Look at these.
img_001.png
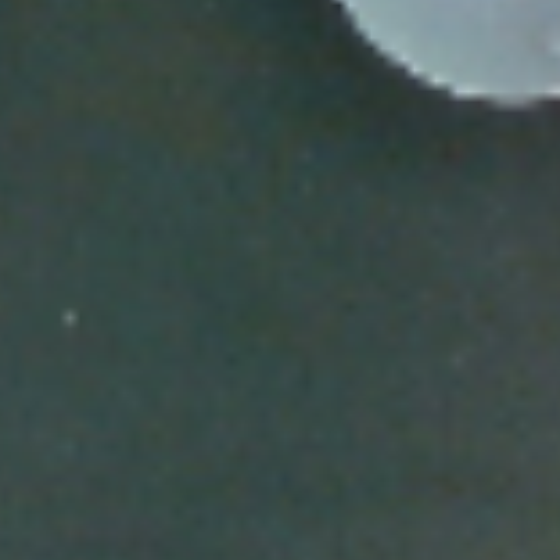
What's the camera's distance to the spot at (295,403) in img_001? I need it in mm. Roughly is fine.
338mm.

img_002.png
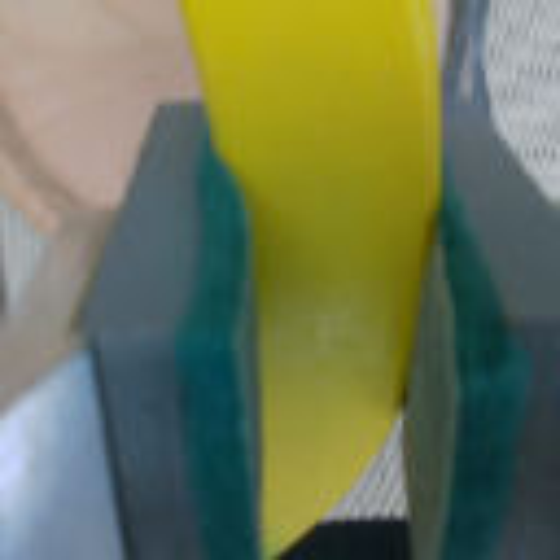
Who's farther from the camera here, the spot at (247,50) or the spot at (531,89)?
The spot at (531,89).

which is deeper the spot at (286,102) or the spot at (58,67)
The spot at (58,67).

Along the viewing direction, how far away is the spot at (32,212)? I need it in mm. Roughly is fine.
150mm.

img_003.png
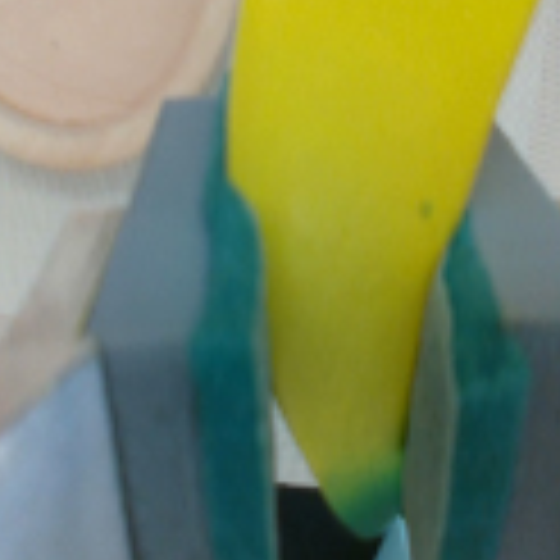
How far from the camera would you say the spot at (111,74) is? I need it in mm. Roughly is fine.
200mm.

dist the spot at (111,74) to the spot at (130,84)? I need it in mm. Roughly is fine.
7mm.

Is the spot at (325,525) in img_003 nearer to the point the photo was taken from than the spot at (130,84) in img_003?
No.

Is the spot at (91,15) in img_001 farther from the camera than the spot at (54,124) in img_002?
Yes.

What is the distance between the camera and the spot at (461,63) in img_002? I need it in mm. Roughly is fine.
147mm.

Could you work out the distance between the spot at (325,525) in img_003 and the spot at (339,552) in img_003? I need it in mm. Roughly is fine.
12mm.

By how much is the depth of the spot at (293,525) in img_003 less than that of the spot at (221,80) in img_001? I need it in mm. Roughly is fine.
56mm.

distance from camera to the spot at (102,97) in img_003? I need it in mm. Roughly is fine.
200mm.

